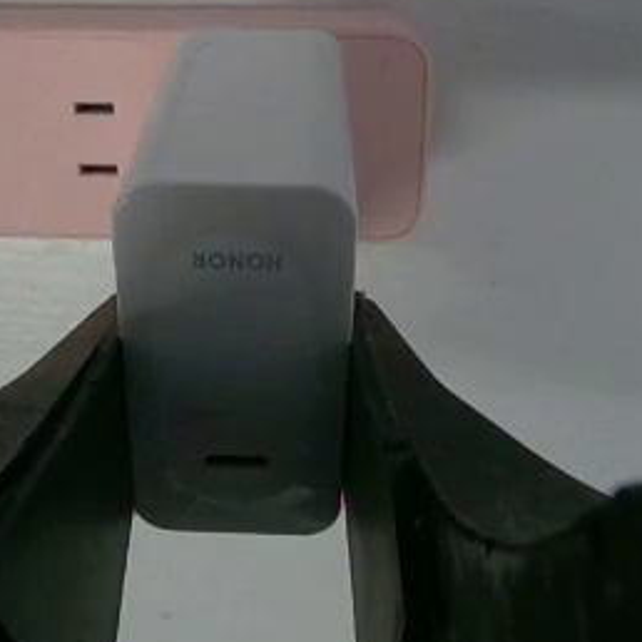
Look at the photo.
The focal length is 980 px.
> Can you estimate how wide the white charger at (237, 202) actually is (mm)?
It measures about 29 millimetres.
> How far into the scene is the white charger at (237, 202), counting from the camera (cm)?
It's about 11.7 centimetres away.
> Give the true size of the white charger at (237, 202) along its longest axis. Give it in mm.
Estimated 80 millimetres.
